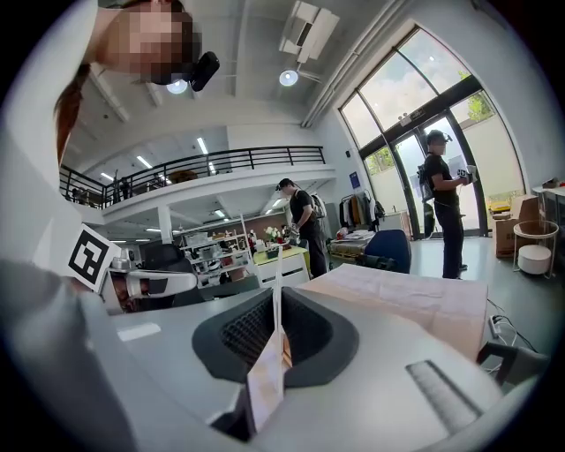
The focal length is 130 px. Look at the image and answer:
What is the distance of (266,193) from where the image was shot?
15.696 feet

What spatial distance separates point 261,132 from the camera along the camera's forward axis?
13.132 ft

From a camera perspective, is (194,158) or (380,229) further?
(194,158)

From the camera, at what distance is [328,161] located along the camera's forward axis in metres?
4.263

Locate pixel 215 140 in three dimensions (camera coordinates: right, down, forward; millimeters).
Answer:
(-2477, -3132, 4211)

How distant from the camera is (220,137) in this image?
13.495 feet

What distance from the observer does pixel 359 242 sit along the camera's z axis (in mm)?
2632

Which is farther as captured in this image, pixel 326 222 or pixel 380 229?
pixel 326 222

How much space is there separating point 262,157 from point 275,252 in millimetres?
3330

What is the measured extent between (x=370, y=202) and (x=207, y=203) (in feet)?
16.489

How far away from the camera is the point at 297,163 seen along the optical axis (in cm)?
412.2

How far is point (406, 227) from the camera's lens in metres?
2.444

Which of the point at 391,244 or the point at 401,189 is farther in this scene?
the point at 401,189

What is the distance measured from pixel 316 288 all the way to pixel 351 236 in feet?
9.029

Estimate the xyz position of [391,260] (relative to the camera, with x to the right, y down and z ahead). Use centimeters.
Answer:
(77.9, 26.0, 77.5)

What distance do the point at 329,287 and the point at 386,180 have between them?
12.167ft

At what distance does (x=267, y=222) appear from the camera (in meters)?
7.180
